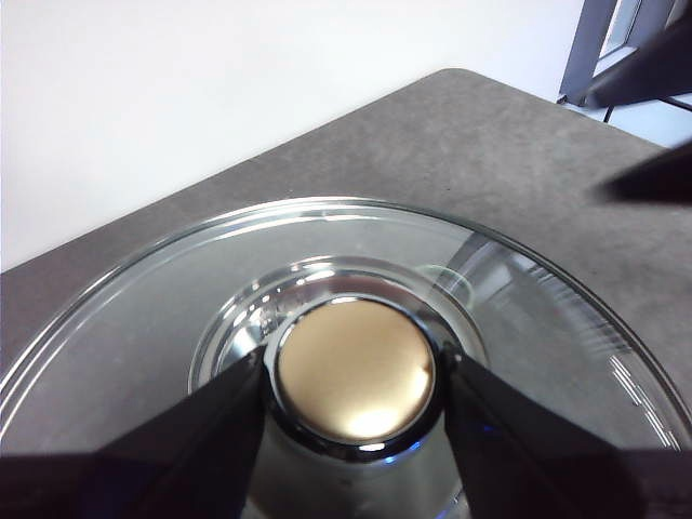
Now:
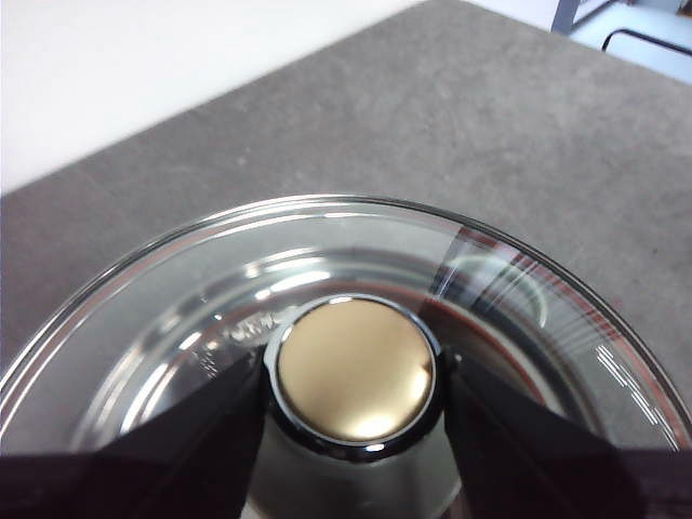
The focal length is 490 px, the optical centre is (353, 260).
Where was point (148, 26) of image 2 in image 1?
[224, 102]
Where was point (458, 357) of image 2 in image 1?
on the gripper
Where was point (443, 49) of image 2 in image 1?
[449, 112]
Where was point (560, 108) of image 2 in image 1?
[537, 161]
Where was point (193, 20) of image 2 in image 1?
[255, 96]
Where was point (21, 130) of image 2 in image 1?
[133, 174]
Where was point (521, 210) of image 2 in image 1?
hidden
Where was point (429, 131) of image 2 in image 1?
[430, 178]
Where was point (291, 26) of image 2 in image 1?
[328, 96]
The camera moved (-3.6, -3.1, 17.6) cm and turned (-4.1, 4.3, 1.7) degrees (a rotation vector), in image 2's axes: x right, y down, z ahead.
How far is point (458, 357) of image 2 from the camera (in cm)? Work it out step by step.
In image 1: it moves with the camera, so can't triangulate
Depth by eye ≈ 12.1 cm
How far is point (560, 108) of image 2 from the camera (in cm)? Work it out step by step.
In image 1: (537, 161)
Lens distortion: small
Corrected for the turn = (537, 161) rotated by (4.1, -4.3, -1.7) degrees = (495, 122)
Parallax in x = 495 − 560 = -65 px
Pixels from centre = 495 − 353 = 142 px
Depth = (focal length × move right − pixels from centre × move ahead) / parallax = (490 × (-3.6) − 142 × 17.6) / (-65) = (-1764 − 2499.2) / (-65) = -4263.2 / (-65) = 65.6 cm
